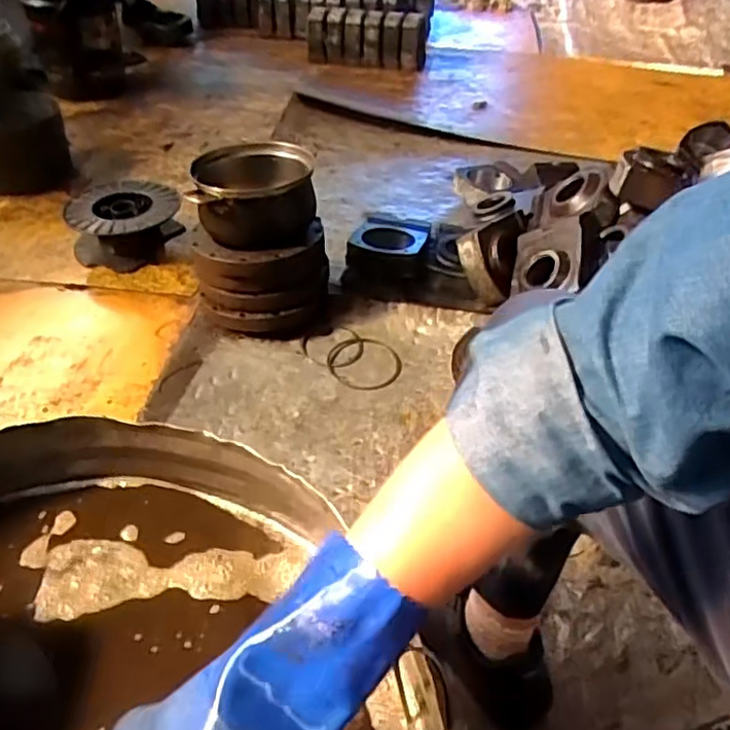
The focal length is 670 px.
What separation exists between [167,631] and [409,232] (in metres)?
0.985

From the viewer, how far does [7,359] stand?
49.93 inches

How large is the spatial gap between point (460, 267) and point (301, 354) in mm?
370

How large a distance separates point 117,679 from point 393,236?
100.9 centimetres

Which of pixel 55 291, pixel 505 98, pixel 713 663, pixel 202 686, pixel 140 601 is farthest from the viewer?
pixel 505 98

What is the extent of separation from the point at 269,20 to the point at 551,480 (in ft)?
8.421

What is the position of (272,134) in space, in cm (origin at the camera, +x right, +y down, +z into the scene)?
(-25.5, -63.9, 184.6)

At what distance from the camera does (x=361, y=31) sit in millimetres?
2092

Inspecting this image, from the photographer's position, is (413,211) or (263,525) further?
(413,211)

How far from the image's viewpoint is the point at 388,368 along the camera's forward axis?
3.925 ft

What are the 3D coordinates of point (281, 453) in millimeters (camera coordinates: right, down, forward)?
(-129, 137, 1030)

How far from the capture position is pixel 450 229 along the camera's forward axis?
140.7cm

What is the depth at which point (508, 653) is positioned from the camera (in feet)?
2.387

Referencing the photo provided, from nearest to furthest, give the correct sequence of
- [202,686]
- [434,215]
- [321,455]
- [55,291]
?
[202,686], [321,455], [55,291], [434,215]

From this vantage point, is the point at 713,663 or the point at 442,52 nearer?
the point at 713,663

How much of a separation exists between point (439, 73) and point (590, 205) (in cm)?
108.8

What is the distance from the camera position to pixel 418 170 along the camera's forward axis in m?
1.688

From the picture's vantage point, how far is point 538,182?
147.4 centimetres

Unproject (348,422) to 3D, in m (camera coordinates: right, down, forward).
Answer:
(-0.028, 0.095, 1.105)

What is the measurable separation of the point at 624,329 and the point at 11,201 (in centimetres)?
168.8

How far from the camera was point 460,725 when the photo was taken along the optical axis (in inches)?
29.20

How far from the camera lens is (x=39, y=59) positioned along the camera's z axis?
2.379 metres

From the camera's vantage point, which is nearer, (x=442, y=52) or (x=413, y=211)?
(x=413, y=211)
